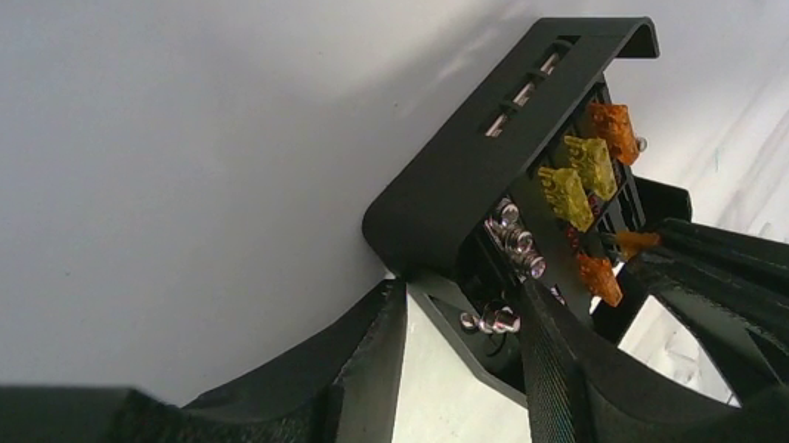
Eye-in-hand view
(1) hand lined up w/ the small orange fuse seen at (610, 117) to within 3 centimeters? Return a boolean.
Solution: False
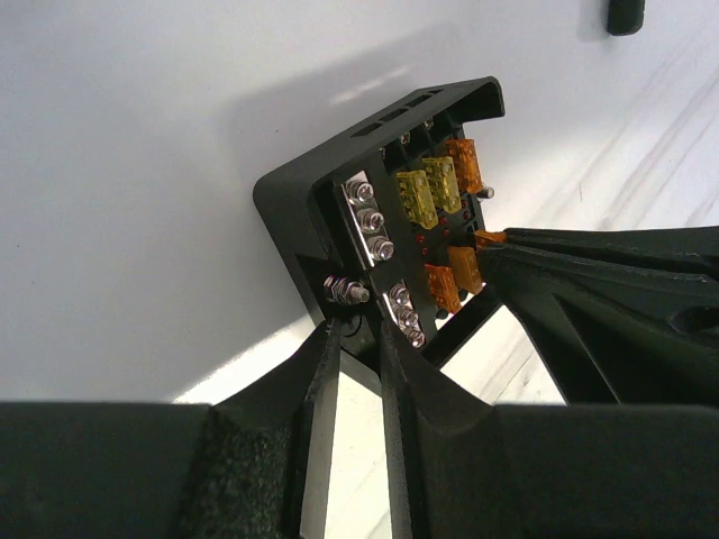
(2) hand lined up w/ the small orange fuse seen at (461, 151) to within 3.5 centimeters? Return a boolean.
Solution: False
